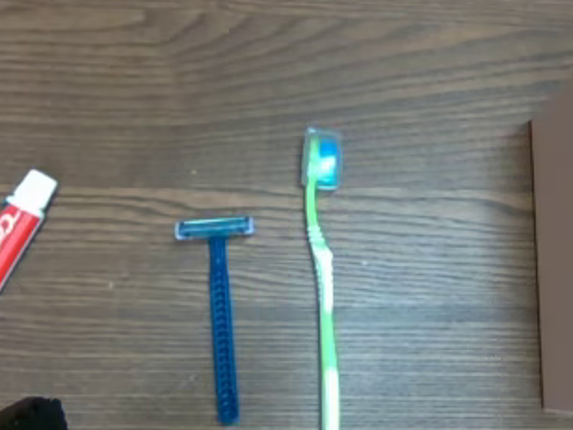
<question>Tell me the distance from the viewpoint to the point at [348, 175]. [inches]</question>
<answer>14.7</answer>
<question>Tell me the distance from the viewpoint to the point at [235, 265]. [inches]</question>
<answer>14.1</answer>
<question>Tell me the distance from the viewpoint to the point at [348, 168]. [inches]</question>
<answer>14.8</answer>
<question>Tell me the distance from the viewpoint to the point at [492, 378]. [inches]</question>
<answer>13.4</answer>
<question>Tell me the distance from the viewpoint to the point at [467, 408]. [inches]</question>
<answer>13.2</answer>
<question>Tell me the distance from the viewpoint to the point at [326, 330]. [inches]</question>
<answer>13.7</answer>
